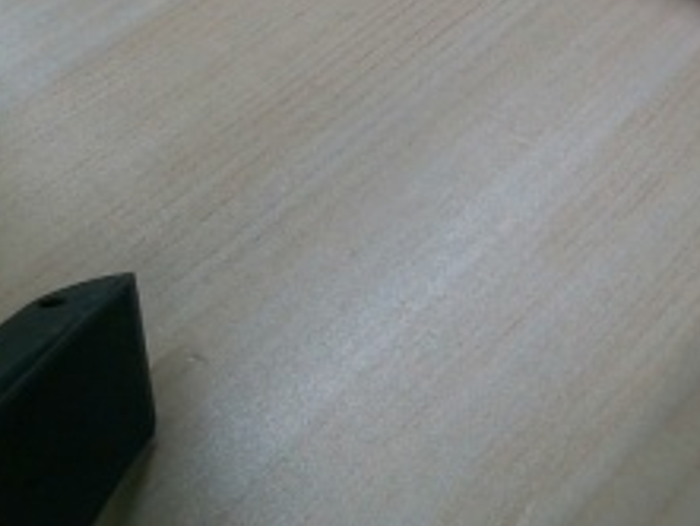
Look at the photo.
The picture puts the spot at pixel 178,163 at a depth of 120 millimetres.
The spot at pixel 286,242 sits 111 millimetres from the camera.
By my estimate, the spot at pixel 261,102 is 124 millimetres from the camera.
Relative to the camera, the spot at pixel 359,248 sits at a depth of 109 millimetres.
